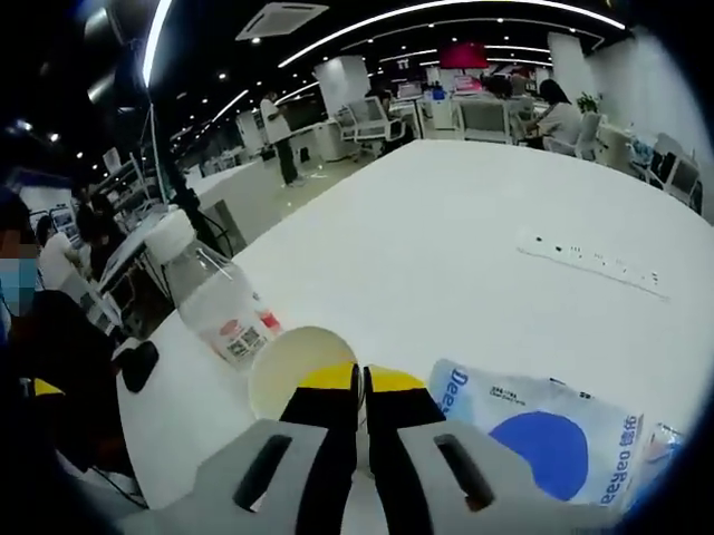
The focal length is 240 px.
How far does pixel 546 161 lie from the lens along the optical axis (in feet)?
1.585

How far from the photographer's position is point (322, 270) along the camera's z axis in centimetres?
32.8

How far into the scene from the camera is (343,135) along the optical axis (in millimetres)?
3446

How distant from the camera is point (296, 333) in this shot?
13.5 centimetres

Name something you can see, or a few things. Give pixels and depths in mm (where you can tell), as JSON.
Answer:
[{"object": "cream paper cup", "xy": [298, 362], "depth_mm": 132}, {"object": "clear plastic bottle", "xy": [212, 295]}]

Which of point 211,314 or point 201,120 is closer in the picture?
point 211,314

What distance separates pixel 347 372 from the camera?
9.6cm

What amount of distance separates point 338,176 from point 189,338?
3.132 metres

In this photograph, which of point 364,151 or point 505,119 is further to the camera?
point 364,151

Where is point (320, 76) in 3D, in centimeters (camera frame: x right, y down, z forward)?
(-100.7, -463.3, 442.1)

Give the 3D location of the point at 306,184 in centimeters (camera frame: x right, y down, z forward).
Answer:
(-80.8, -115.8, 326.0)

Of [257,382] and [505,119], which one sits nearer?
[257,382]

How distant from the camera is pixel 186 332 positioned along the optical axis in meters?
0.286

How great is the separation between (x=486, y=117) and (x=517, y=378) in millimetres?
1996

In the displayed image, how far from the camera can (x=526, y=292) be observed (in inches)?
8.31

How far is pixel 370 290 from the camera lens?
276 mm

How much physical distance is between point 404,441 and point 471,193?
0.447 metres

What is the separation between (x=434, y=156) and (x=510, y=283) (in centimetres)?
52.5
